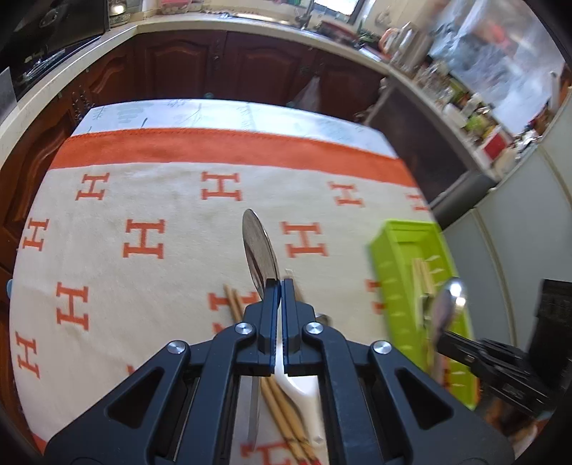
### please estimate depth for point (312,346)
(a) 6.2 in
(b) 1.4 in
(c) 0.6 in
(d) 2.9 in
(d) 2.9 in

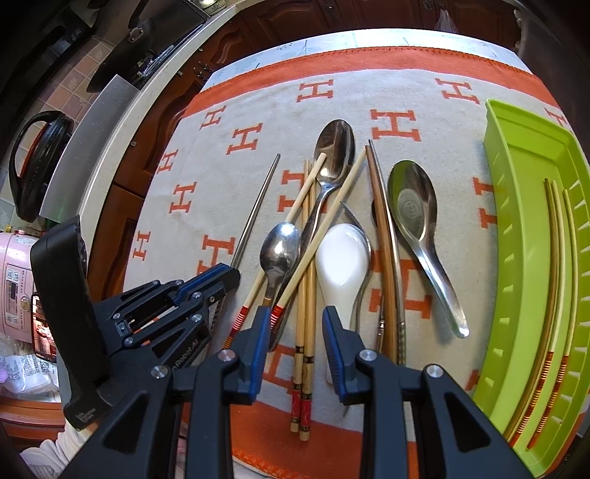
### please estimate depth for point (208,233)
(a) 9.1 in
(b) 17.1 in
(a) 9.1 in

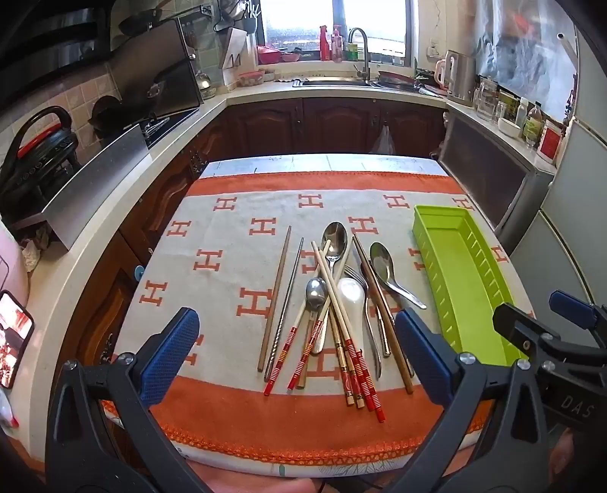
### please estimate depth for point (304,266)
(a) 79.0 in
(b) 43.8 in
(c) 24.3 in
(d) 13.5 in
(d) 13.5 in

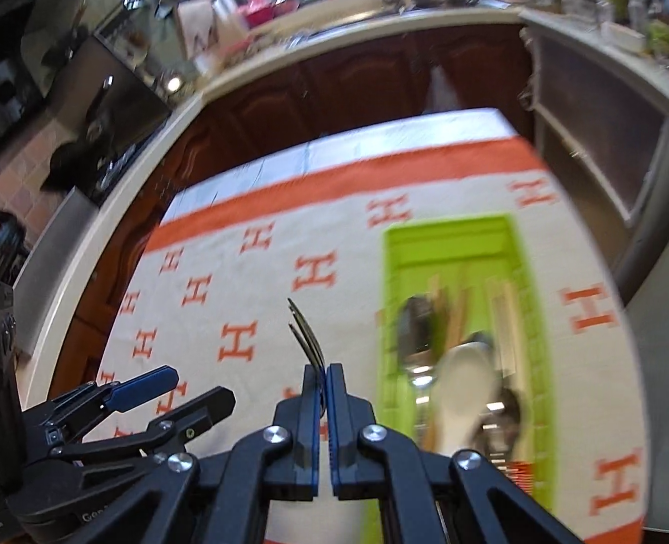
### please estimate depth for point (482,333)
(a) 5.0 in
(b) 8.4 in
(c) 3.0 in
(b) 8.4 in

